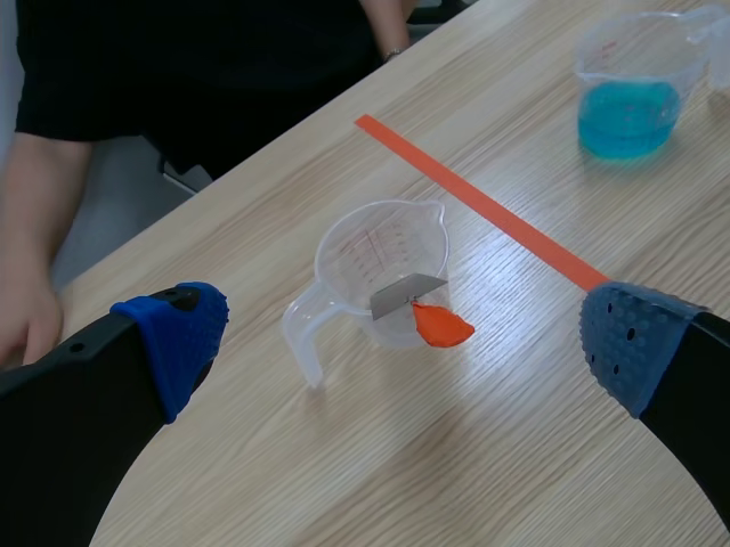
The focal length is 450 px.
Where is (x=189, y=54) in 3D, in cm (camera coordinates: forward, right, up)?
(62.9, -25.2, 32.5)

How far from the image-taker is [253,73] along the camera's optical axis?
67.1 centimetres

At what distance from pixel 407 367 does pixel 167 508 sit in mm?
213

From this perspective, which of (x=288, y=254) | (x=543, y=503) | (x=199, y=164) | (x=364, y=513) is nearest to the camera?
(x=543, y=503)

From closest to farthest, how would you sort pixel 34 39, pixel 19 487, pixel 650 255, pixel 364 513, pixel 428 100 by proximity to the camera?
pixel 19 487 < pixel 364 513 < pixel 650 255 < pixel 428 100 < pixel 34 39

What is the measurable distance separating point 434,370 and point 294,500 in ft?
0.447

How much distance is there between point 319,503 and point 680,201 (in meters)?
0.363

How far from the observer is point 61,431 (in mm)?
67

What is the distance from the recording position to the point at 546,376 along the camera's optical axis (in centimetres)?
31.3

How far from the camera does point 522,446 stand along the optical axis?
0.294m

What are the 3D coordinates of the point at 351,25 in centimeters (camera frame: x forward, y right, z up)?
(72.5, -2.6, 42.0)

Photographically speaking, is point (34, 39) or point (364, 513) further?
point (34, 39)

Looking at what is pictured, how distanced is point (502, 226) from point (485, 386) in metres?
0.147

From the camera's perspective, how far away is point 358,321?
37.6 cm

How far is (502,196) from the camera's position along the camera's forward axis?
41.0cm

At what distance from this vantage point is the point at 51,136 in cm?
60.6

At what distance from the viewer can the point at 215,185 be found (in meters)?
0.542

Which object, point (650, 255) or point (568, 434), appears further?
point (650, 255)

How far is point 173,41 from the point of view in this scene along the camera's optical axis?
0.613 metres

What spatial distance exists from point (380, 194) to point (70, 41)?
477mm

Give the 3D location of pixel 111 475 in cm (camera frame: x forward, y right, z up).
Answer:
(7.7, -4.5, -3.4)

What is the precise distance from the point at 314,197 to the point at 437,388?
0.251 m

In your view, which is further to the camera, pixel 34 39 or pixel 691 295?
pixel 34 39
